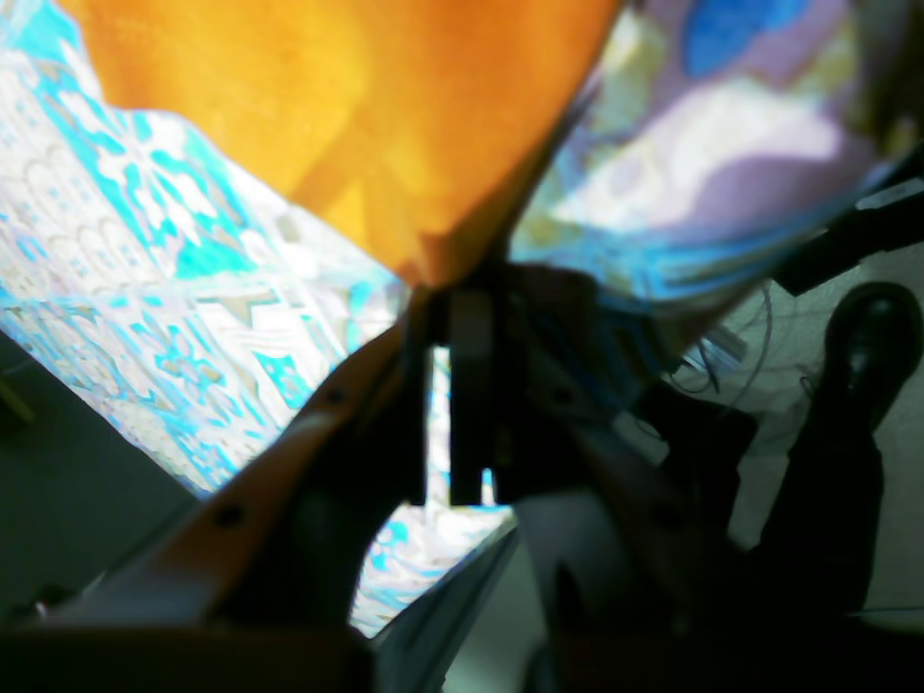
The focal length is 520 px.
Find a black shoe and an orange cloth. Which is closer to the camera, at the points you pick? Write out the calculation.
Black shoe: at (873, 335), depth ≈ 72.0 cm
Orange cloth: at (381, 102), depth ≈ 8.8 cm
Depths: 8.8 < 72.0
Closer to the camera: orange cloth
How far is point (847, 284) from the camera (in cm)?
75.0
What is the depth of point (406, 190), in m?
0.10
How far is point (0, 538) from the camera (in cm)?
191.2
